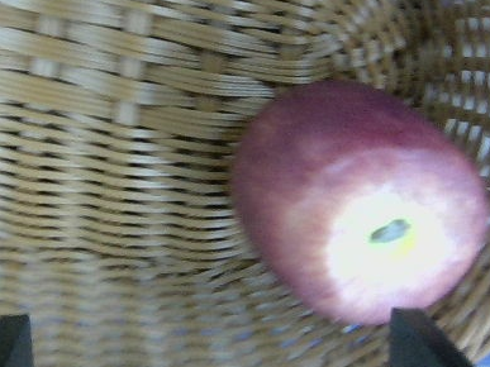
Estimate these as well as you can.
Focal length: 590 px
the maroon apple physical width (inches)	3.3
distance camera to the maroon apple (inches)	6.8
